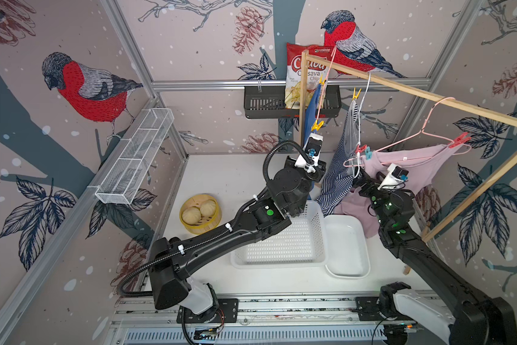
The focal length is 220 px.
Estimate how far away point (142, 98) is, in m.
0.924
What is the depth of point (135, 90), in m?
0.878
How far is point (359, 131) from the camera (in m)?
0.668
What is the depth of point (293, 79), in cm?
87.2
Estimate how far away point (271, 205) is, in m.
0.512
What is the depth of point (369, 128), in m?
1.199
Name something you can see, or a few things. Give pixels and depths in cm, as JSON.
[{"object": "white plastic tray", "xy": [345, 252], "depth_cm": 88.2}, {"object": "white wire mesh shelf", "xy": [119, 185], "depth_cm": 70.8}]
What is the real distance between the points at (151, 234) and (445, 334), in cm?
105.2
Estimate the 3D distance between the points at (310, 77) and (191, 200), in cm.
73.2
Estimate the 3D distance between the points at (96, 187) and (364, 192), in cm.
80.9
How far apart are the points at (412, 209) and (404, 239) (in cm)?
8.6
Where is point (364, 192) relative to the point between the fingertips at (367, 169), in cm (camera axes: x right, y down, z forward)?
-3.9, 7.3, -7.2
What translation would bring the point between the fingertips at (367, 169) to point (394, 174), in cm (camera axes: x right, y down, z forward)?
3.3, 1.6, -11.6
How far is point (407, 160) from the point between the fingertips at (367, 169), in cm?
12.5
